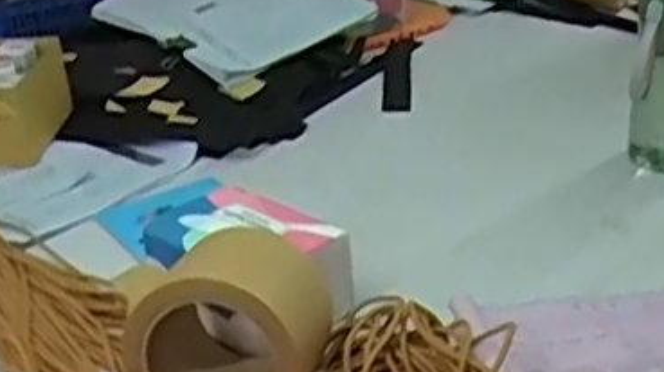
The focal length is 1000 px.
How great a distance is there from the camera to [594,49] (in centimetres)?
125.6

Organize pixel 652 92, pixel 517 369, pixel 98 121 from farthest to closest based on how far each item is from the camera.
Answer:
pixel 98 121
pixel 652 92
pixel 517 369

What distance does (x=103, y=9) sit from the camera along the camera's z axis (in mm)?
1174

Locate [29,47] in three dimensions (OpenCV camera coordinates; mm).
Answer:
(-294, -135, 988)

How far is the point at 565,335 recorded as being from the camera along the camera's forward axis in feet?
2.171

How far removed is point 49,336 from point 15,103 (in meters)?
0.304

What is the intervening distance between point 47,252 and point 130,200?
11.6 centimetres

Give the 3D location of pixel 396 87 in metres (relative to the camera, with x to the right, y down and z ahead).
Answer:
(0.069, -0.105, 1.055)

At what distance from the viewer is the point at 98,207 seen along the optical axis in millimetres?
885

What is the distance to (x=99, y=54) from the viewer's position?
1.147 metres

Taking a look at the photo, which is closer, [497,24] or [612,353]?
[612,353]

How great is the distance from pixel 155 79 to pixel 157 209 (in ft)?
0.673

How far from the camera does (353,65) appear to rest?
109.8cm

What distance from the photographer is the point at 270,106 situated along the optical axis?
1.009 m

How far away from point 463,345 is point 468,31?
76.1 cm

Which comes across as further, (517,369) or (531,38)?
(531,38)

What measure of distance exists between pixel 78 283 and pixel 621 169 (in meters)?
0.478

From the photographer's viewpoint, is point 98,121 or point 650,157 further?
point 98,121

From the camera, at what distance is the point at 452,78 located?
1322mm

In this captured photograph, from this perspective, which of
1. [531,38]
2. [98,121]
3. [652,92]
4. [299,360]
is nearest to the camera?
[299,360]

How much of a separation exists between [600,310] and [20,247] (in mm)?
445

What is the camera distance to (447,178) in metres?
1.018

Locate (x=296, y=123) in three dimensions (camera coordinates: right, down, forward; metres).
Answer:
(-0.035, -0.061, 0.975)
